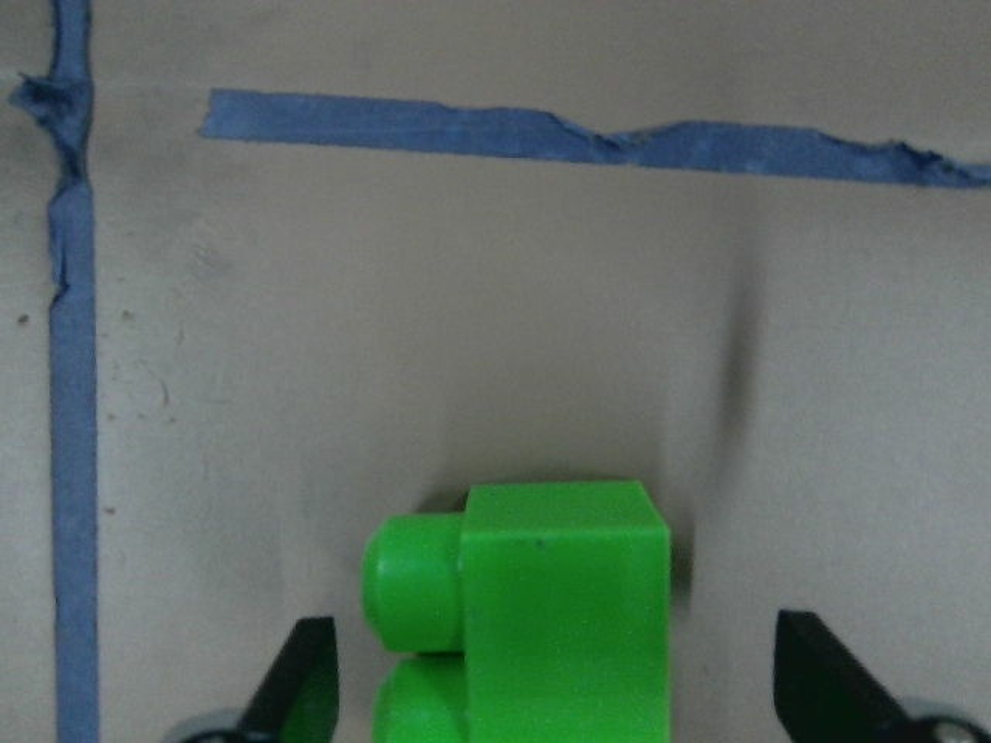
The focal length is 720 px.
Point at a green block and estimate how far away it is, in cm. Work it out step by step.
Position in the image: (542, 584)
Edges: (366, 612), (666, 612)
Size in the image = 666 − 366 = 300 px
Actual size ≈ 5.7 cm
Depth = focal length × actual size / size in the image = 720 × 5.7 / 300 = 13.7 cm
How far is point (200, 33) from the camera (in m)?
0.15
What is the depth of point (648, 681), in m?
0.13
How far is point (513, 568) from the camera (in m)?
0.13
